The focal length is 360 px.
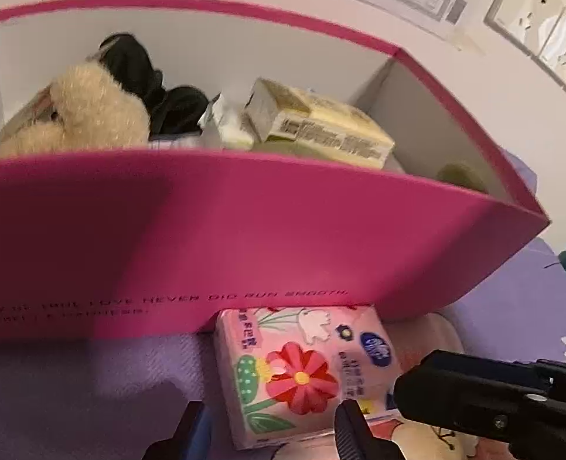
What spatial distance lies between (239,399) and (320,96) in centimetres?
17.1

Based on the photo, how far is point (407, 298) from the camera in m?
0.168

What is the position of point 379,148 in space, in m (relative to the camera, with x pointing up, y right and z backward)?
(0.048, 0.055, -0.199)

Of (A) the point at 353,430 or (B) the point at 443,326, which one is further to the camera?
(B) the point at 443,326

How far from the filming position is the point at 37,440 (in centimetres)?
9.3

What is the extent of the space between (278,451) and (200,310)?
0.206ft

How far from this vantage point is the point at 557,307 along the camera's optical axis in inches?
10.98

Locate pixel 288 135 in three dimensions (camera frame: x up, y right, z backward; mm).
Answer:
(48, 3, -178)

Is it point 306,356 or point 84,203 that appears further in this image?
point 306,356

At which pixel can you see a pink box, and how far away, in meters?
[167, 245], 0.099 meters

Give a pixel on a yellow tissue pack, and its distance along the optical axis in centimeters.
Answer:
(320, 122), 17.9 centimeters

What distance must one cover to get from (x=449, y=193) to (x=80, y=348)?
0.150 meters

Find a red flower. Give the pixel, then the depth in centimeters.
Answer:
(302,374), 12.2 centimeters

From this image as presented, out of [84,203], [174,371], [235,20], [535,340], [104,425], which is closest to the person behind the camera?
[84,203]

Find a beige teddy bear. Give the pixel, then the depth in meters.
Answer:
(78, 117), 0.109 meters

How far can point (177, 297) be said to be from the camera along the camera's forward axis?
0.120 metres

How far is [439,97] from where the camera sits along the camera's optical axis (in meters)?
0.207

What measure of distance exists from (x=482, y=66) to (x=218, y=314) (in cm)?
35.0

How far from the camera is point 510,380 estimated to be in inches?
3.63

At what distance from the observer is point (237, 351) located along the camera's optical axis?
121 mm

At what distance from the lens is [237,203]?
0.093 metres
